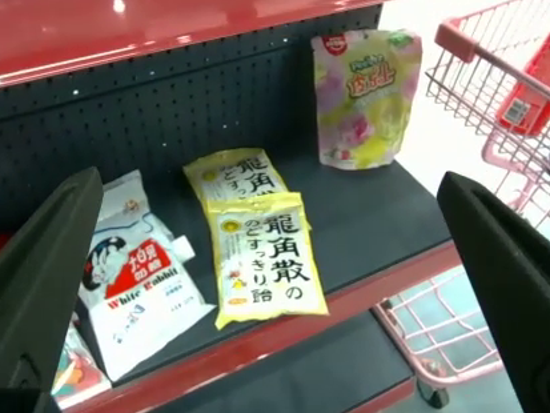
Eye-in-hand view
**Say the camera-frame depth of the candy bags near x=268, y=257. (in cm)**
54.5 cm, roughly.

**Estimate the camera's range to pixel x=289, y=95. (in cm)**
67.5 cm from the camera.

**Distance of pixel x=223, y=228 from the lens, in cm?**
The depth is 57.3 cm.

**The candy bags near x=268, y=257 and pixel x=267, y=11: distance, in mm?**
It's about 366 mm.

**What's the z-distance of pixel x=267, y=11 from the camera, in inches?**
Close to 8.5 in.

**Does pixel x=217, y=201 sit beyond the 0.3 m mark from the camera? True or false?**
true

